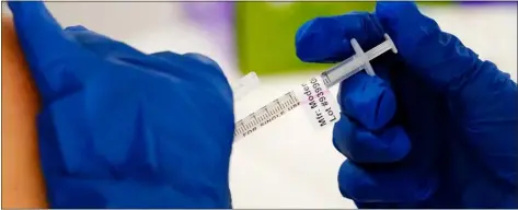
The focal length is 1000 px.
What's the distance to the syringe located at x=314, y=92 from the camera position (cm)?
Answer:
50.5 cm
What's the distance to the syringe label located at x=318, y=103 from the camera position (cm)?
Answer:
50.5 cm
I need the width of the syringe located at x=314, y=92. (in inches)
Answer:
0.9 in
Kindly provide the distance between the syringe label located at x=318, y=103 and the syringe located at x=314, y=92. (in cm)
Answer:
0.6 cm
